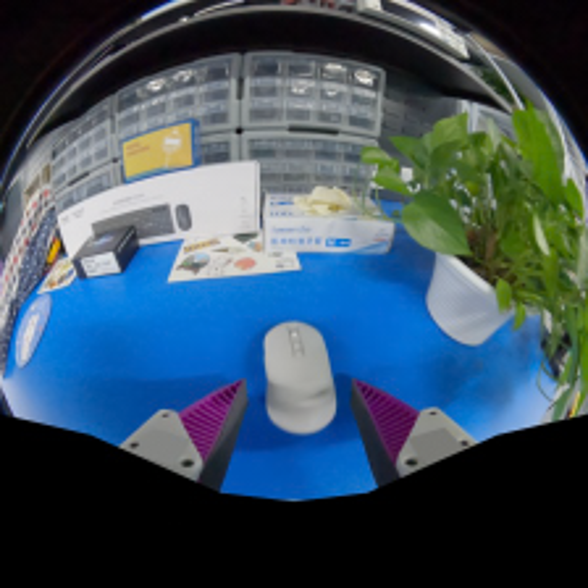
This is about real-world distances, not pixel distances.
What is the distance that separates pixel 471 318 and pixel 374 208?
0.865 feet

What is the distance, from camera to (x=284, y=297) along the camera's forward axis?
0.994 ft

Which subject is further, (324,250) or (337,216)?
(324,250)

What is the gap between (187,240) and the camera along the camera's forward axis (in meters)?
0.41

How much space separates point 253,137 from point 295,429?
452 millimetres

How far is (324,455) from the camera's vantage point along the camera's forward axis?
0.16 metres

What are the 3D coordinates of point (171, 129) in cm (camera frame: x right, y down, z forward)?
(-20.3, -27.0, 26.2)

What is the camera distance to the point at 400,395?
203 mm

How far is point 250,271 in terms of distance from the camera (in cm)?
33.9

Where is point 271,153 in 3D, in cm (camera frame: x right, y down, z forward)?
(-4.4, -26.9, 38.2)

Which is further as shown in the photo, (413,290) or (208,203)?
(208,203)

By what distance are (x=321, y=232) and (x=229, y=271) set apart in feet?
0.51

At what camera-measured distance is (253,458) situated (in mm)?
156

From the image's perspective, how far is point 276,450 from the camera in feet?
0.54

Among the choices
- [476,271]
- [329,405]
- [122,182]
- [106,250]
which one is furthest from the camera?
[122,182]

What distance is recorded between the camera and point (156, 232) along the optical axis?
385 millimetres

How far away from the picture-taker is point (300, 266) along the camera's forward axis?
35.4 cm

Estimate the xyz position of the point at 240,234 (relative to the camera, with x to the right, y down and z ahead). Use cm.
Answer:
(-10.3, -11.1, 42.0)

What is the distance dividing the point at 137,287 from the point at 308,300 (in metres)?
0.27

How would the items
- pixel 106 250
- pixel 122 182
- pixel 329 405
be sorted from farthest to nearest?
1. pixel 122 182
2. pixel 106 250
3. pixel 329 405

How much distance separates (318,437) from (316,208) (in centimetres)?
31.3

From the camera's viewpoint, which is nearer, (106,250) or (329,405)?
(329,405)

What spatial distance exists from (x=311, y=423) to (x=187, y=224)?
390 millimetres
